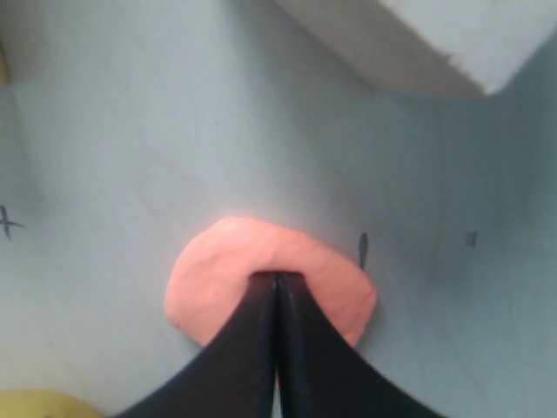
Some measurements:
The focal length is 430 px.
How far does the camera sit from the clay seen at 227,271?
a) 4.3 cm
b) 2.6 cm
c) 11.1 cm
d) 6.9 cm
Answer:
c)
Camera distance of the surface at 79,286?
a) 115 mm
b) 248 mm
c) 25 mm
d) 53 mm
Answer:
a)
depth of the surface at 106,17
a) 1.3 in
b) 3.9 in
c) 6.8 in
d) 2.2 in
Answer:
b)
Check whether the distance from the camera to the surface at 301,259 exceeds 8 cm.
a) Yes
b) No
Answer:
a)
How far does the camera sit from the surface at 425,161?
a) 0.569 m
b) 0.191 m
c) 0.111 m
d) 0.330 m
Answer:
c)
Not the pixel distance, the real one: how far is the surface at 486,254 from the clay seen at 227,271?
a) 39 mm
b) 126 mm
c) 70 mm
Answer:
c)
